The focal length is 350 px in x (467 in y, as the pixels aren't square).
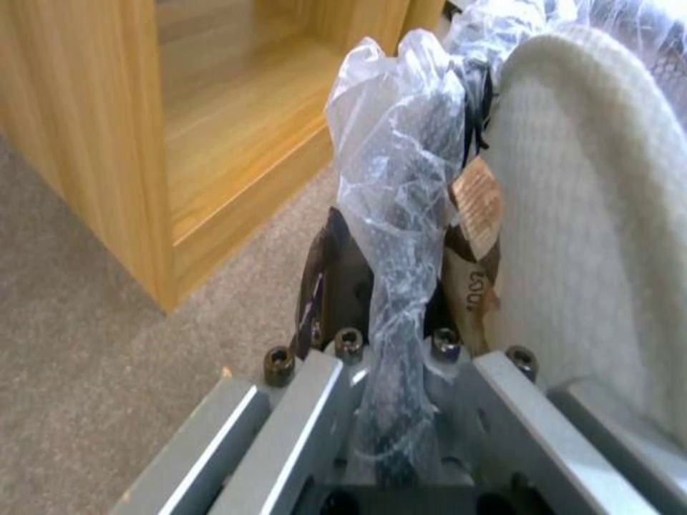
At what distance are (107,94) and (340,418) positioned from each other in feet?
1.169

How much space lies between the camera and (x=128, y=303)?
18.14 inches

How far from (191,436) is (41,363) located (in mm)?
450

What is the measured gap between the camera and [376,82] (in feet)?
0.421

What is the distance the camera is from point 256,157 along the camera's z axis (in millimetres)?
604

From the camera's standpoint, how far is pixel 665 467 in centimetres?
6.5

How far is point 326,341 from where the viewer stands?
0.392 feet

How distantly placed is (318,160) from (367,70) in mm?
584

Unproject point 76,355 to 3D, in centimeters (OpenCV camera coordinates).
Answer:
(-31.2, 8.4, 40.9)

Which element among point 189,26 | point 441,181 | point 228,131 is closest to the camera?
point 441,181

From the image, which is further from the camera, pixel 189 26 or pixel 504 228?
pixel 189 26

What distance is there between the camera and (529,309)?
117mm

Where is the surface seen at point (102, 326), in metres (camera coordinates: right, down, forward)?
(-0.299, 0.062, 0.435)

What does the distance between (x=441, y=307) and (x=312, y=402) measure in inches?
2.41

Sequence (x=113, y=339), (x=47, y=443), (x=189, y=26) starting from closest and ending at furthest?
(x=47, y=443), (x=113, y=339), (x=189, y=26)

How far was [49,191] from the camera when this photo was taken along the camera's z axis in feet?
1.667

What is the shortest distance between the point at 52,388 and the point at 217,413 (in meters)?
0.430

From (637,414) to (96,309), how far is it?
528mm

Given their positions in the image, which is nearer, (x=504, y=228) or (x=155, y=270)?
(x=504, y=228)

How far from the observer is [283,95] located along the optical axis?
0.741 metres

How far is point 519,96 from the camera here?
11.7 centimetres

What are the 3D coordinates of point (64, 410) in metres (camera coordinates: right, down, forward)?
(-0.301, 0.123, 0.377)

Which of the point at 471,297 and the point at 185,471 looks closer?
the point at 185,471
